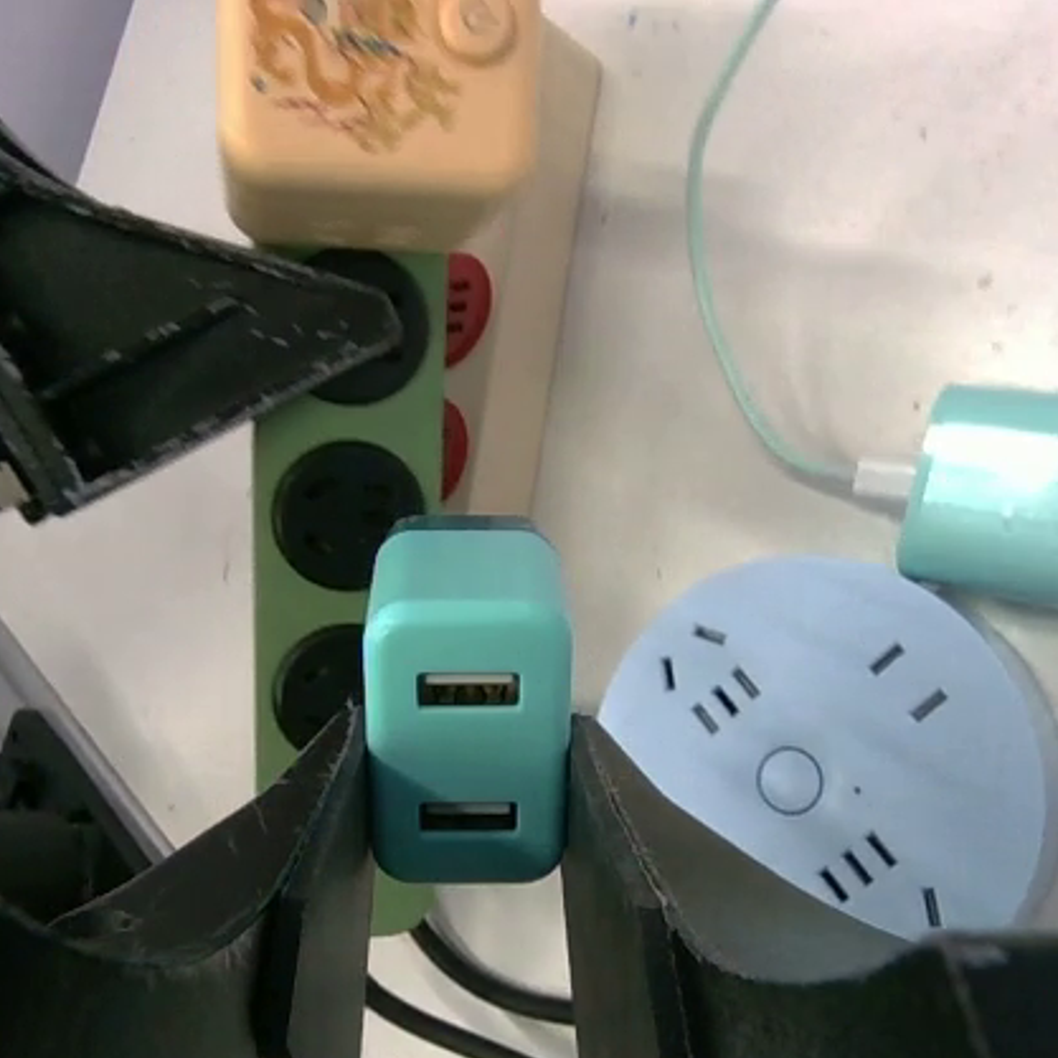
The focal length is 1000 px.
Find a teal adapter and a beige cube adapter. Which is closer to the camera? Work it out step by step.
Teal adapter: pixel (468, 635), depth ≈ 12.1 cm
Beige cube adapter: pixel (376, 115), depth ≈ 16.8 cm
Compare the depths: 12.1 < 16.8
Closer: teal adapter
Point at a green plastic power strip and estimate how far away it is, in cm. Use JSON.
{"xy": [298, 610], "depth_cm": 24.3}
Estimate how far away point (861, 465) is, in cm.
23.8
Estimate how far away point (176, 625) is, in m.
0.44
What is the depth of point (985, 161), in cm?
23.0
